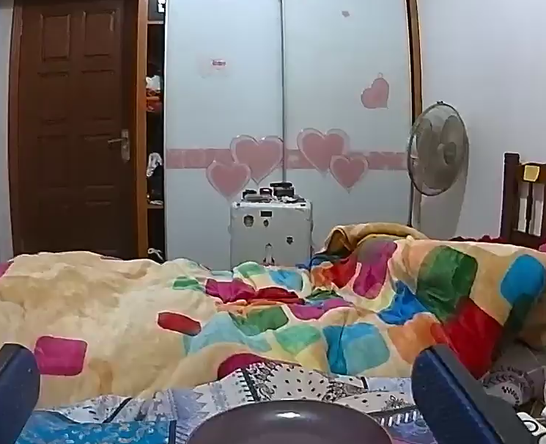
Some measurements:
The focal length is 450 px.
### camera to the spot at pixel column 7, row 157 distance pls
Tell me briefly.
Its depth is about 2.51 m.

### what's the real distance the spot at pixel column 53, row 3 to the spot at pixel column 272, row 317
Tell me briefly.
Just about 2.66 m.

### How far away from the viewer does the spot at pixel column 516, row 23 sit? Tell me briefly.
Depth: 1.59 m.

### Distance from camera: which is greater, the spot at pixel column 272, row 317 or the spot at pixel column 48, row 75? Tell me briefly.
The spot at pixel column 48, row 75 sits farther back.

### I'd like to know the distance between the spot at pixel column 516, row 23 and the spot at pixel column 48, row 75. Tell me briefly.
Looks like 2.64 m.

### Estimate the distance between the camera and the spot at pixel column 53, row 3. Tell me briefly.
2.44 m, roughly.

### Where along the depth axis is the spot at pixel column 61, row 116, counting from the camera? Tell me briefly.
About 2.56 m.

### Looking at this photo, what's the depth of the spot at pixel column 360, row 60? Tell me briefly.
It's 2.34 m away.

